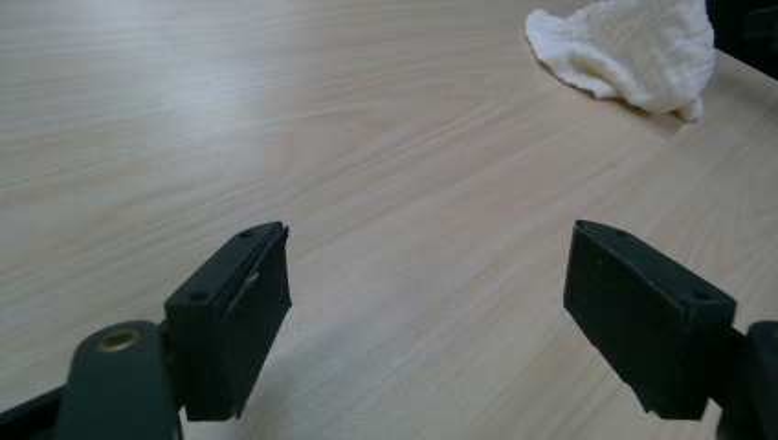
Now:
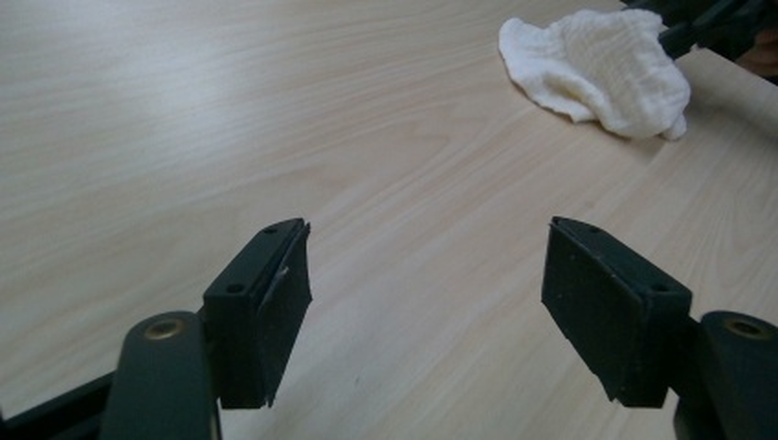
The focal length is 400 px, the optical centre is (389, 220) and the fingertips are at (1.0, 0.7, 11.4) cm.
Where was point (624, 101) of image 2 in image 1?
[649, 75]
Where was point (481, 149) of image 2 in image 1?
[510, 113]
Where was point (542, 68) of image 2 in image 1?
[567, 48]
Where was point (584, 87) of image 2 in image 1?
[608, 64]
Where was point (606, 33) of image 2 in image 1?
[633, 12]
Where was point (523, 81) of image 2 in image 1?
[549, 60]
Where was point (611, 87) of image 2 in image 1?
[636, 63]
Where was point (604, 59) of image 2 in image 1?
[631, 37]
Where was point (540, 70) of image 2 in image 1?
[565, 50]
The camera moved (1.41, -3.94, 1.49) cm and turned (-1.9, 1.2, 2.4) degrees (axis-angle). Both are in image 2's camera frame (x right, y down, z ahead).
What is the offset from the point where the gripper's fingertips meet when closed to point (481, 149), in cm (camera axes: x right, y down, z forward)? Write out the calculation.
Match in image 1: (510, 113)
Lens distortion: small
Corrected for the turn = (510, 113) rotated by (1.9, -1.2, -2.4) degrees = (497, 95)
Parallax in y = 95 − 149 = -54 px
Pixels from centre = 95 − 220 = -125 px
Depth = (focal length × move down − pixels from centre × move ahead) / parallax = (400 × (-3.94) − (-125) × 1.49) / (-54) = (-1576 − (-186.25)) / (-54) = -1389.75 / (-54) = 25.7 cm
Right of the camera = (x − centre x) × depth / focal length = (481 − 389) × 25.7 / 400 = 5.9 cm
Down from the camera = (y − centre y) × depth / focal length = (149 − 220) × 25.7 / 400 = -4.6 cm
From the fingertips = (right, down, depth) − fingertips = (5.9, -4.6, 25.7) − (1.0, 0.7, 11.4) = (4.9, -5.3, 14.3) cm
Would the fingertips close on that exact spot? no
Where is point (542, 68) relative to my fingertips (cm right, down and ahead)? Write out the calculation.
Match in image 1: (567, 48)
Lens distortion: small
Corrected for the turn = (567, 48) rotated by (1.9, -1.2, -2.4) degrees = (552, 26)
Parallax in y = 26 − 68 = -42 px
Pixels from centre = 26 − 220 = -194 px
Depth = (focal length × move down − pixels from centre × move ahead) / parallax = (400 × (-3.94) − (-194) × 1.49) / (-42) = (-1576 − (-289.06)) / (-42) = -1286.94 / (-42) = 30.6 cm
Right of the camera = (x − centre x) × depth / focal length = (542 − 389) × 30.6 / 400 = 11.7 cm
Down from the camera = (y − centre y) × depth / focal length = (68 − 220) × 30.6 / 400 = -11.6 cm
From the fingertips = (right, down, depth) − fingertips = (11.7, -11.6, 30.6) − (1.0, 0.7, 11.4) = (10.7, -12.3, 19.2) cm
Would the fingertips close on that exact spot? no
